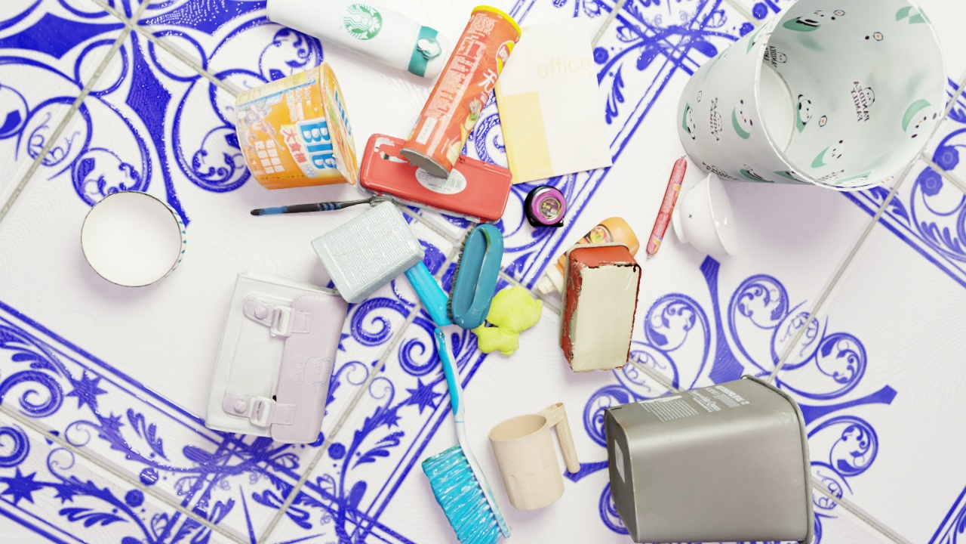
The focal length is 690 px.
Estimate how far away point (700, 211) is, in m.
0.924
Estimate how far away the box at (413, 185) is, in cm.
92.4
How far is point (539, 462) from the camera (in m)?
0.915
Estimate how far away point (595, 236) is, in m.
0.917
